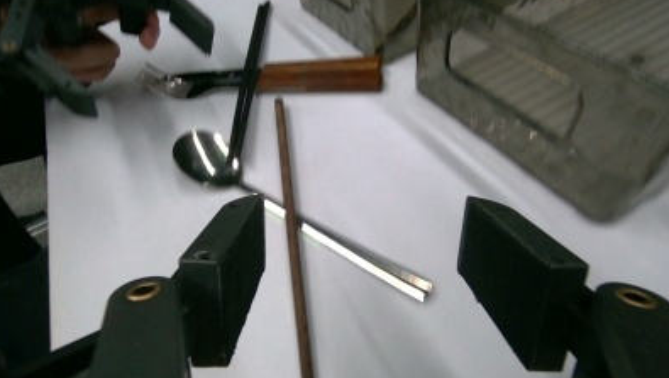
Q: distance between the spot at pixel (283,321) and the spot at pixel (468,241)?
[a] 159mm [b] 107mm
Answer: b
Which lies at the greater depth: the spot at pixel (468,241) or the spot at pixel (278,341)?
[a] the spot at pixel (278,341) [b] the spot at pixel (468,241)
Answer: a
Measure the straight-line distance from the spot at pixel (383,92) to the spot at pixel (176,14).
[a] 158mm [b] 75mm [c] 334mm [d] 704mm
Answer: a
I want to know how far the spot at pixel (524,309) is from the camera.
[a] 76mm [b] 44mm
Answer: a
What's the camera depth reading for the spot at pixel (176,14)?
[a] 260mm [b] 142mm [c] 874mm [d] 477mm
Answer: a
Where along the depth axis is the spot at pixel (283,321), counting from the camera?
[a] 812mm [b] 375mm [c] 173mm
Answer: c
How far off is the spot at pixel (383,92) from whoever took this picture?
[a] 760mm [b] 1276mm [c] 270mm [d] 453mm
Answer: c
